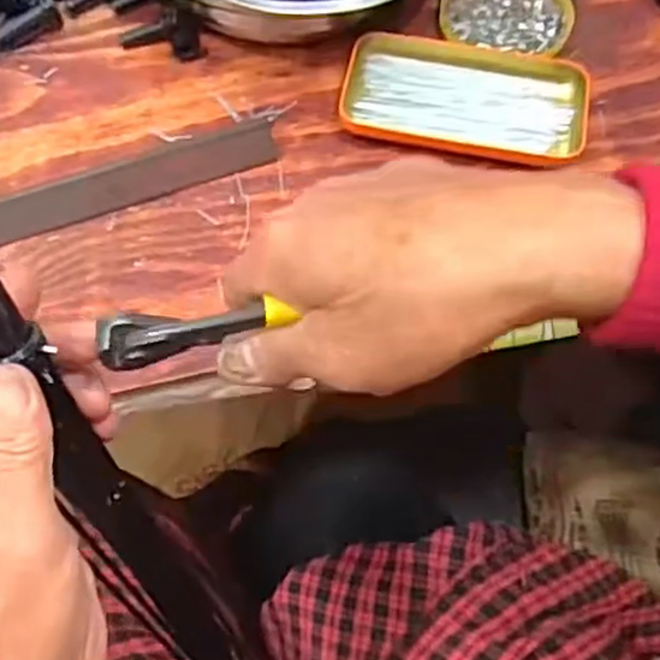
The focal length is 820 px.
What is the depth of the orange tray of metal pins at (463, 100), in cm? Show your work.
Edge pixels: (342, 81), (588, 120)
True span ~ 15.4 cm
Apparent span = sqrt((588 - 342)**2 + (120 - 81)**2) = 249 px
Depth = focal length * true span / apparent span = 820 * 15.4 / 249 = 50.7 cm
